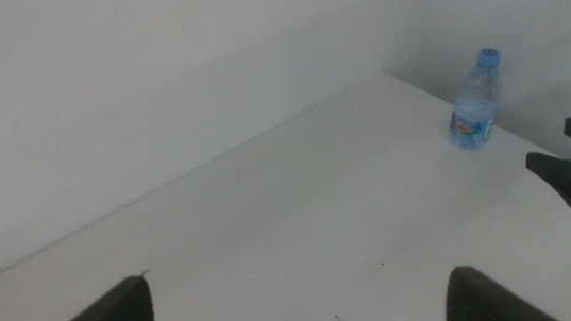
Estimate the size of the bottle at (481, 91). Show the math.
Real size ≈ 15.8 cm
Edges: (462, 147), (496, 49)
Size in the image = √((496 - 462)² + (147 - 49)²) = 104 px
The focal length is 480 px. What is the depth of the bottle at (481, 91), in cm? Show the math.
Depth = focal length × real size / size in the image = 480 × 15.8 / 104 = 72.9 cm
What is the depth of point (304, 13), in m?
0.772
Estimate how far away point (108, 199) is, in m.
0.726
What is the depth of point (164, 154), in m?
0.746
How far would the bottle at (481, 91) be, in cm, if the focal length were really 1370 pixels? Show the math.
Depth = focal length × real size / size in the image = 1370 × 15.8 / 104 = 208.1 cm
